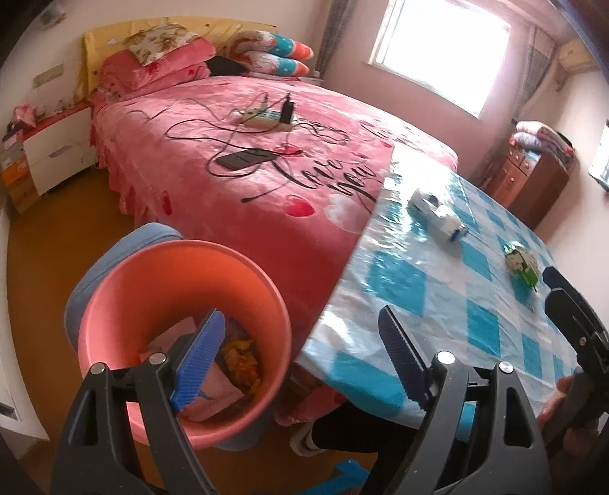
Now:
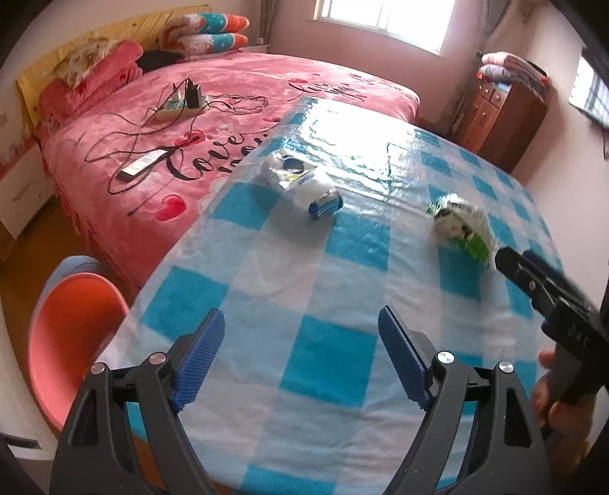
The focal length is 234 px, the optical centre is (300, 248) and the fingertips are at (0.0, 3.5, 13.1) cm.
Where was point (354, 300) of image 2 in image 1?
[484, 294]
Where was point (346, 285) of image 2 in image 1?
[479, 285]
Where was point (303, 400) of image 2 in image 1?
[479, 351]
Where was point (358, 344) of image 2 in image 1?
[492, 320]
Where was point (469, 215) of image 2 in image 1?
[527, 255]
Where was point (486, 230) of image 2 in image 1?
[536, 267]
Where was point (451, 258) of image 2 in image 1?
[516, 282]
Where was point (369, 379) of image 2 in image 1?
[500, 341]
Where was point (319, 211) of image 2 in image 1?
[457, 236]
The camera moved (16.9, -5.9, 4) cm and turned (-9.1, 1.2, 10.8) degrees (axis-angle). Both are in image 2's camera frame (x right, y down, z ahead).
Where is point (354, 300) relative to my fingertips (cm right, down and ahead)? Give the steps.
In image 1: (484, 294)
Lens distortion: too large to triangulate
Depth ≈ 17.1 cm
Right of the camera = (x - centre x) × depth / focal length = (354 - 300) × 17.1 / 234 = 3.9 cm
Down from the camera = (y - centre y) × depth / focal length = (300 - 248) × 17.1 / 234 = 3.8 cm
From the fingertips = (right, down, depth) - fingertips = (3.9, 3.8, 17.1) - (0.0, 3.5, 13.1) = (3.9, 0.3, 4.0) cm
Would closing now pinch that exact spot? no
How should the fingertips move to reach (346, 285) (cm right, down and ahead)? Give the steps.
In image 1: (479, 285)
Lens distortion: too large to triangulate
Depth ≈ 17.8 cm
Right of the camera = (x - centre x) × depth / focal length = (346 - 300) × 17.8 / 234 = 3.5 cm
Down from the camera = (y - centre y) × depth / focal length = (285 - 248) × 17.8 / 234 = 2.8 cm
From the fingertips = (right, down, depth) - fingertips = (3.5, 2.8, 17.8) - (0.0, 3.5, 13.1) = (3.5, -0.7, 4.7) cm
Would closing now pinch that exact spot? no
